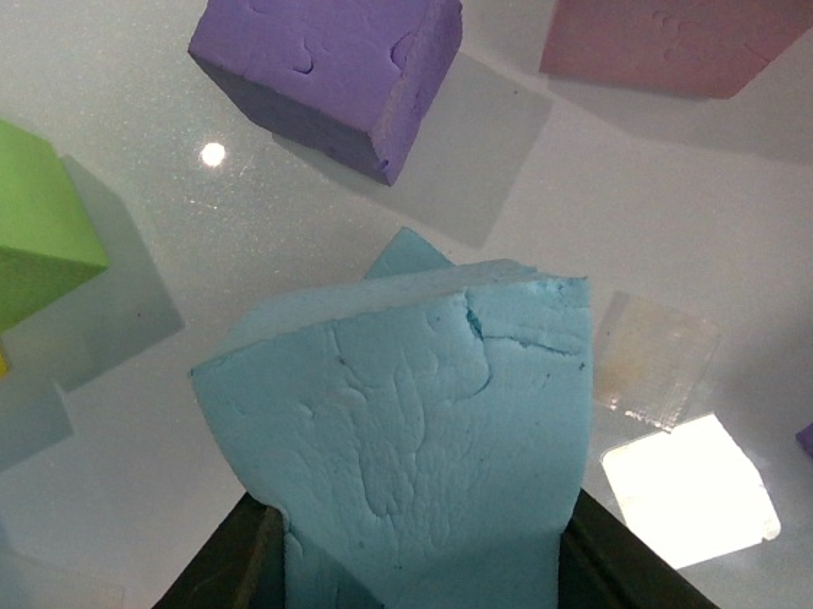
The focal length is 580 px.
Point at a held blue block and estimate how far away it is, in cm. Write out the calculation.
Location: (418, 450)
Edges: (241, 482), (582, 476)
Span in the image = √((582 - 241)² + (482 - 476)²) = 341 px
True span ≈ 4.9 cm
Distance from the camera = focal length × true span / span in the image = 580 × 4.9 / 341 = 8.3 cm
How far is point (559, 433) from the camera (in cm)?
8.0
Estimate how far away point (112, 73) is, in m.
0.24
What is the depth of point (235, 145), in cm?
23.2
